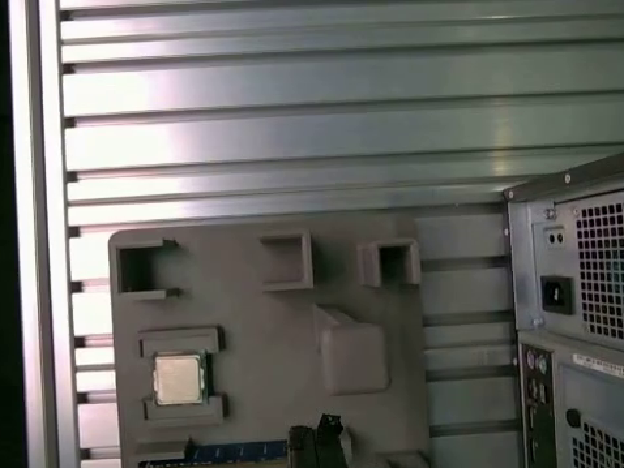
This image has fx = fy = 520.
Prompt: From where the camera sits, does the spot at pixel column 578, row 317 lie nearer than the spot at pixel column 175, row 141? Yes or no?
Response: yes

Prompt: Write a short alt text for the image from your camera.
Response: Computer parts on a slatted metal work surface, seen from above.

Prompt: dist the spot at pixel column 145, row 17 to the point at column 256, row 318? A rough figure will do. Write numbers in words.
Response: twenty-four centimetres

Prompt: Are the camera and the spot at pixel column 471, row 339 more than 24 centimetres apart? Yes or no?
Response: yes

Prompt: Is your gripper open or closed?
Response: It's hard to tell from this view.

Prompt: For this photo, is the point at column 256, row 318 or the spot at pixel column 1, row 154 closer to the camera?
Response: the point at column 256, row 318

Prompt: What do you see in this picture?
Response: A grey moulded holder with a computer processor in one of its slots sits on a ribbed metal surface, with a metal computer case on the right.

